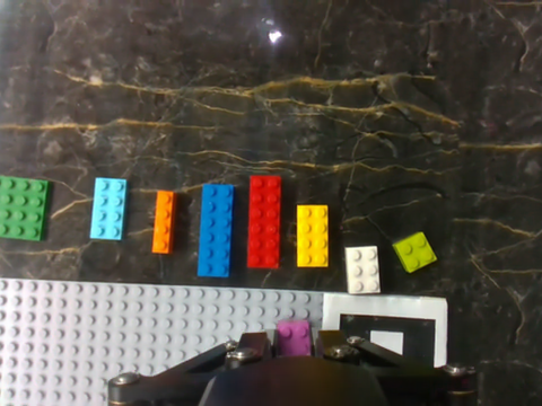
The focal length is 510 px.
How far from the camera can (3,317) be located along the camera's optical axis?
10.96 inches

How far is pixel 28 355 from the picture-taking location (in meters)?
0.277

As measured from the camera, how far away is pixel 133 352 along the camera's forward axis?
0.272 metres

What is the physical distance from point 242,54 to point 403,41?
8.9 centimetres

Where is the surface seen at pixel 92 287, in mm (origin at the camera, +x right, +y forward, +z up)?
(-94, 276, -44)

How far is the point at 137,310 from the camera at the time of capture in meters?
0.273

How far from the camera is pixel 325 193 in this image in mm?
274

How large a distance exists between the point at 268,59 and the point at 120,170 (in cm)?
10.0

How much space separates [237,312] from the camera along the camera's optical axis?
0.271 meters

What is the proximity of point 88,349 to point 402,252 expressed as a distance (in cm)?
17.1

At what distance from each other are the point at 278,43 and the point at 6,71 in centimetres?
14.9

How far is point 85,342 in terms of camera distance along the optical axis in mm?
275

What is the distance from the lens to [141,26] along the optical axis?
28.4 cm

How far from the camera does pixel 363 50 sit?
0.277 meters

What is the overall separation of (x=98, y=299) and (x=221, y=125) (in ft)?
0.370

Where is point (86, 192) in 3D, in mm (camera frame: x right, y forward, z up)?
(-99, 280, 6)

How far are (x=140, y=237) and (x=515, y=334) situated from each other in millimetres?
206

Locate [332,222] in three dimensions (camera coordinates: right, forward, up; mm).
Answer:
(33, 273, -11)
